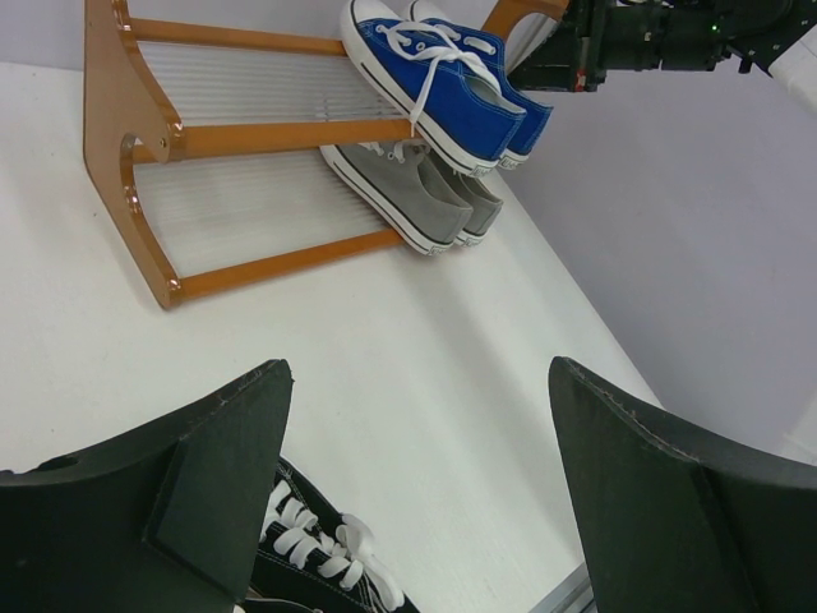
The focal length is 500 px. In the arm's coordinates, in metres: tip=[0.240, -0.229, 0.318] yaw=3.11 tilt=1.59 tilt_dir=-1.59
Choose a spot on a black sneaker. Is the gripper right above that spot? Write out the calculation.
Black sneaker: at (319, 571)
Where the gripper would land: (219, 581)
Offset right in the image ≈ 0.052 m
Offset up in the image ≈ 0.001 m
Image right, in the arm's axes = (cos(yaw), sin(yaw)) = (cos(3.11), sin(3.11)) = (-1.000, 0.032)
Image up, in the arm's axes = (-sin(yaw), cos(yaw)) = (-0.032, -1.000)
Move = offset right * image right + offset up * image up = 0.052 * (-1.000, 0.032) + 0.001 * (-0.032, -1.000) = (-0.052, 0.001) m
Goal = tip + move = (0.240, -0.229) + (-0.052, 0.001) = (0.188, -0.228) m
Length of the move = sqrt((-0.052)^2 + 0.001^2) = 0.052 m
Lined up (within 0.02 m)? 0.052 >= 0.02, so no
